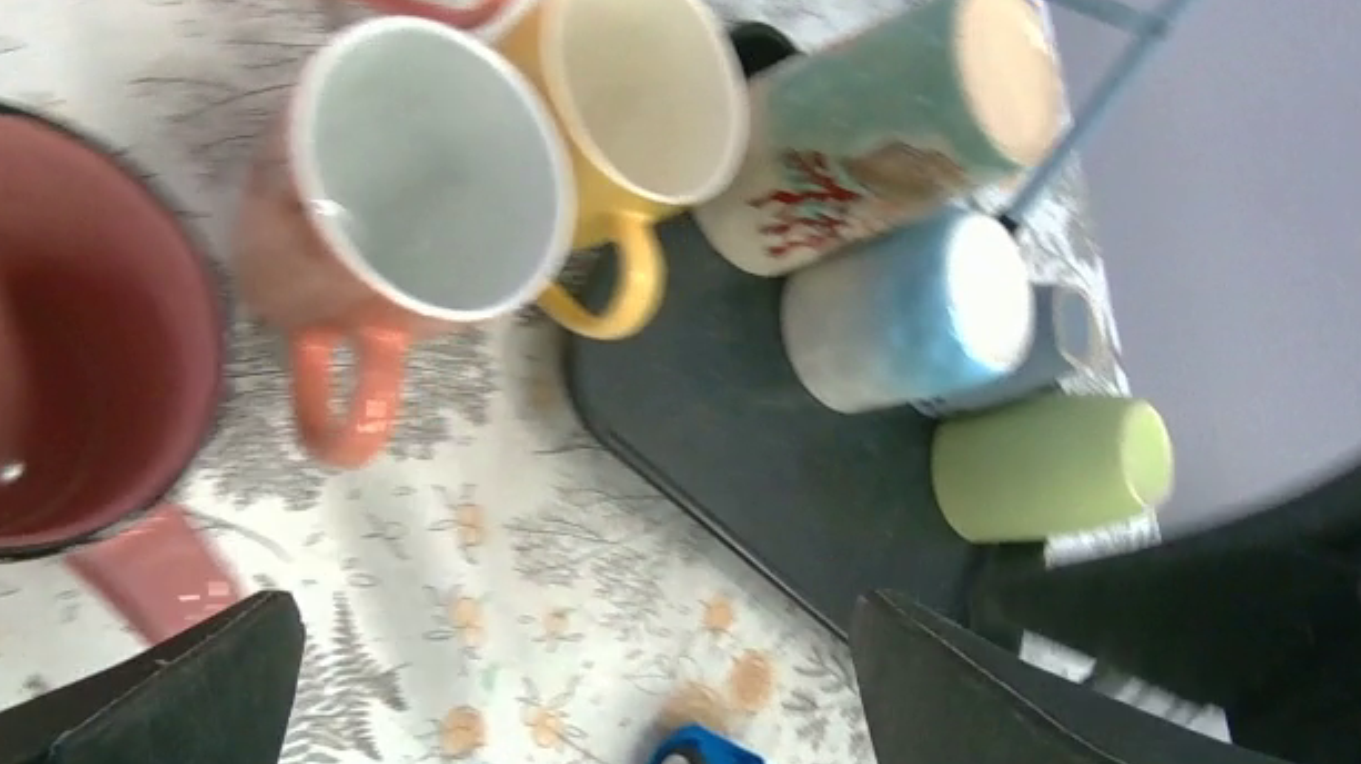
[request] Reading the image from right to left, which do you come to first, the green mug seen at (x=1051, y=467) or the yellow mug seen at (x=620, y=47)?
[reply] The green mug
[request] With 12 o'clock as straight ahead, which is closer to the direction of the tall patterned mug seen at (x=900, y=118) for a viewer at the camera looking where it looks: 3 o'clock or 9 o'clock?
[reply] 3 o'clock
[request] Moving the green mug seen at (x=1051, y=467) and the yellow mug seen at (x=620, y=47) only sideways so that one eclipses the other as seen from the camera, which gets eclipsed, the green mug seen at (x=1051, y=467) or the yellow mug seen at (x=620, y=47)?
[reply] The green mug
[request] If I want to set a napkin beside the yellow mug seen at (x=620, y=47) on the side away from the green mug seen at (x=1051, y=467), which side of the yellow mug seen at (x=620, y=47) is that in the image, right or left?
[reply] Left
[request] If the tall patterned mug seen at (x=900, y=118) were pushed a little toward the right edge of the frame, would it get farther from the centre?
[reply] Yes
